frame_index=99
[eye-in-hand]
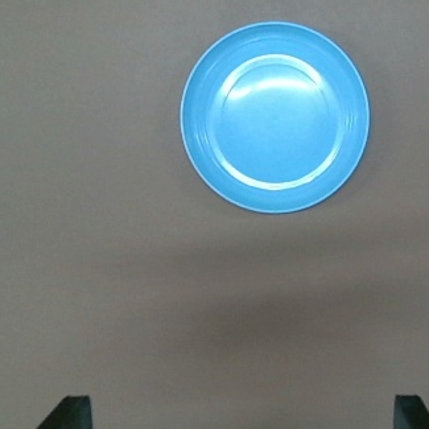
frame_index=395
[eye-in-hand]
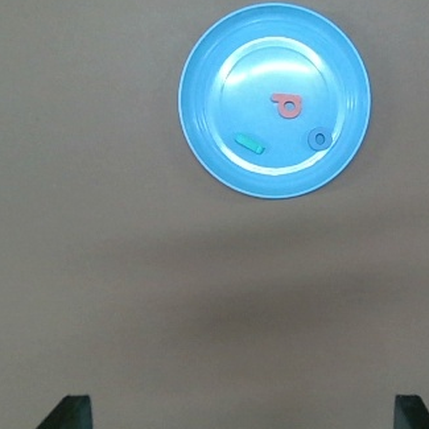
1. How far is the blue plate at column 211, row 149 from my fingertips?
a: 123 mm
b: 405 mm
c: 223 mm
b
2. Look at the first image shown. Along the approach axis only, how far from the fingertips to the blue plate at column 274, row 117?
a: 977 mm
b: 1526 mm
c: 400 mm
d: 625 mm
c
